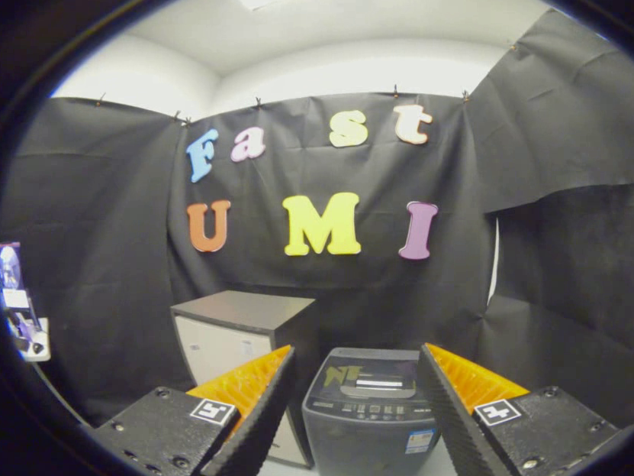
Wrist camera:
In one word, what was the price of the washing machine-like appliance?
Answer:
Unknown
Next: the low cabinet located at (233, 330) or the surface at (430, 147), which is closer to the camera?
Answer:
the low cabinet located at (233, 330)
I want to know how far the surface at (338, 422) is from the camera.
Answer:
41.8 cm
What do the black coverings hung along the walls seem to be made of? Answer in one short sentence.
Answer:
They seem to be made of fabric.
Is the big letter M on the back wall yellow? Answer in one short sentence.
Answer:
Yes, the big letter M is yellow.
